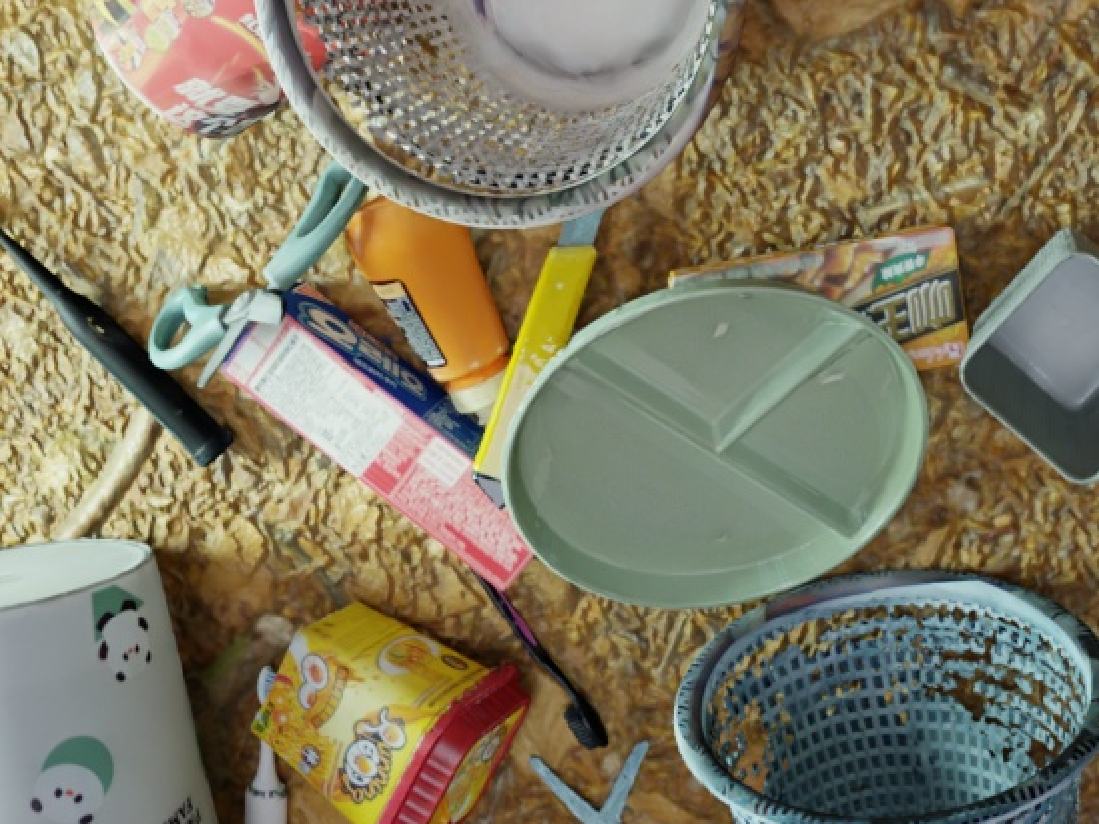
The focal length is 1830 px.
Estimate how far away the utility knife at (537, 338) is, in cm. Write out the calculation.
Edge pixels: (596, 210), (490, 498)
Real size across the view ≈ 16.8 cm
Size in the image = √((596 - 490)² + (498 - 210)²) = 307 px
Depth = focal length · real size / size in the image = 1830 · 16.8 / 307 = 100.1 cm
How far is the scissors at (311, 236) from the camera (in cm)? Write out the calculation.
Edge pixels: (156, 366), (365, 186)
Real size across the view ≈ 15.3 cm
Size in the image = √((365 - 156)² + (366 - 186)²) = 276 px
Depth = focal length · real size / size in the image = 1830 · 15.3 / 276 = 101.4 cm
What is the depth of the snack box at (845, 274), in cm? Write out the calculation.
Edge pixels: (667, 286), (955, 237)
Real size across the view ≈ 15.7 cm
Size in the image = √((955 - 667)² + (286 - 237)²) = 292 px
Depth = focal length · real size / size in the image = 1830 · 15.7 / 292 = 98.4 cm
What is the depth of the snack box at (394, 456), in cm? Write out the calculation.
Edge pixels: (238, 334), (531, 558)
Real size across the view ≈ 21.1 cm
Size in the image = √((531 - 238)² + (558 - 334)²) = 369 px
Depth = focal length · real size / size in the image = 1830 · 21.1 / 369 = 104.6 cm
